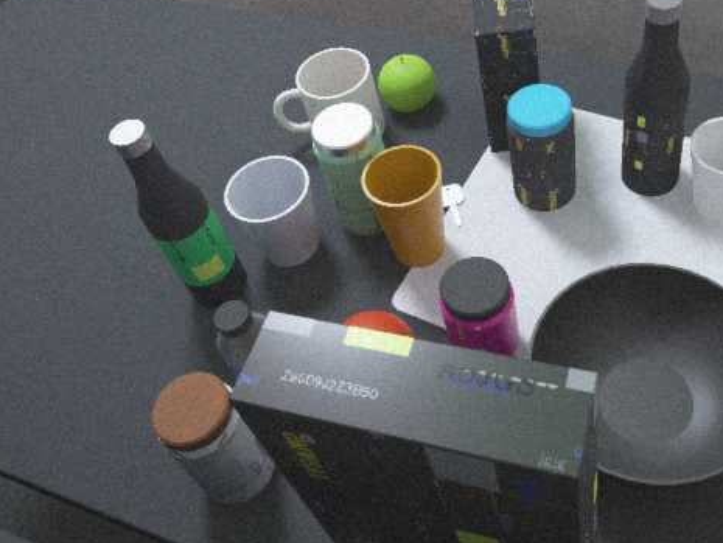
The distance from the camera to the jar at (541,147) comes out to 30.3 in.
The distance from the camera to pixel (530,486) comes out to 16.4 in.
The distance from the camera to pixel (246,276) comes out to 35.2 in.
The distance from the camera to pixel (361,276) comes out to 34.0 in.
The distance from the camera to pixel (546,341) comes out to 28.3 in.
The distance from the camera to pixel (81,324) comes out to 35.7 in.
